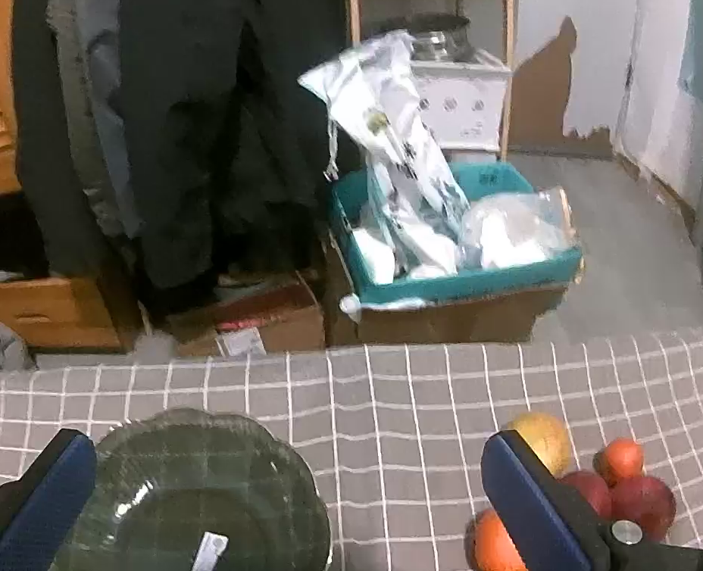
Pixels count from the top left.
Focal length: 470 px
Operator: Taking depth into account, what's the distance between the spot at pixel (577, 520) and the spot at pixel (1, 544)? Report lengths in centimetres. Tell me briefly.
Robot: Just about 10.6 cm.
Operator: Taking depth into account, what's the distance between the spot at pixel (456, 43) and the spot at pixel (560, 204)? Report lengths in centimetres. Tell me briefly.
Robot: Just about 43.3 cm.
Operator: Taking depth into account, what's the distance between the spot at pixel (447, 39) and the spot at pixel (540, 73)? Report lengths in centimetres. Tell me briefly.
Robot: Just about 96.7 cm.
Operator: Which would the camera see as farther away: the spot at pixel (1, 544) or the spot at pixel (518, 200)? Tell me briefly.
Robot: The spot at pixel (518, 200).
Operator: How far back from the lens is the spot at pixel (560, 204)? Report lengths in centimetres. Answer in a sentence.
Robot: I'd say 60.9 cm.
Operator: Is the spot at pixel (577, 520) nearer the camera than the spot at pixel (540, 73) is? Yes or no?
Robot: Yes
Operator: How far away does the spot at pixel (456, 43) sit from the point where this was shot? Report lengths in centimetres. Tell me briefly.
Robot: Estimated at 82.7 cm.
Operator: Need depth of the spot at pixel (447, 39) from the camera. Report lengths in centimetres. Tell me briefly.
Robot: Looks like 82.0 cm.
